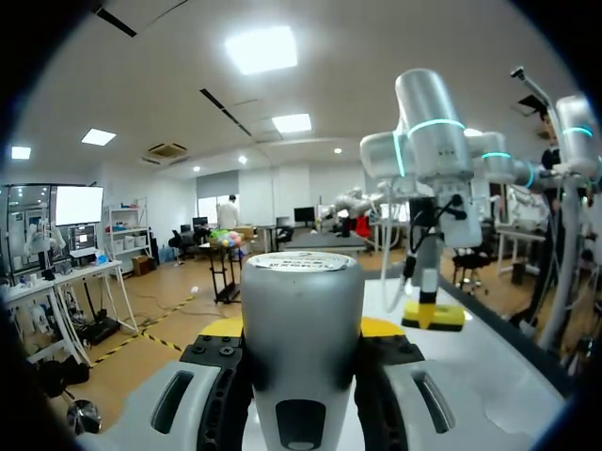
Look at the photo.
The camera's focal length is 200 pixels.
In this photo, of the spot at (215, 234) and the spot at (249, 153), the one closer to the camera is the spot at (215, 234).
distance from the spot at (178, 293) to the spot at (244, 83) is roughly 2.95 m
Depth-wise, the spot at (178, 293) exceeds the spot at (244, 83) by 0.62 m.
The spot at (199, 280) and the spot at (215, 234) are 1.37 m apart.
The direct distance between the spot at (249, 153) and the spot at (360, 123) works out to 2.47 m.
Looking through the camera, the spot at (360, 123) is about 3.11 m away.
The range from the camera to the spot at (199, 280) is 3.04 m.
